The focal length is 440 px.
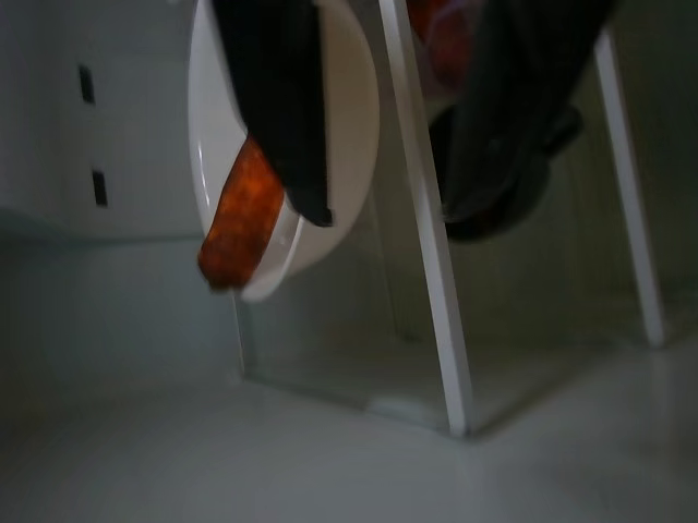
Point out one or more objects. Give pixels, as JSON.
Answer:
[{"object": "carrot", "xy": [235, 223]}]

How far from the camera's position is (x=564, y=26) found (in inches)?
2.89
